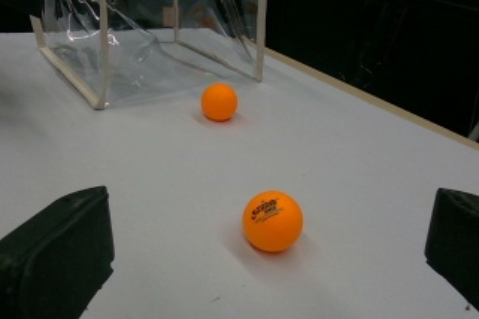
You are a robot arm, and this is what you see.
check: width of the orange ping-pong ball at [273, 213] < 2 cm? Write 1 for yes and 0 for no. 0
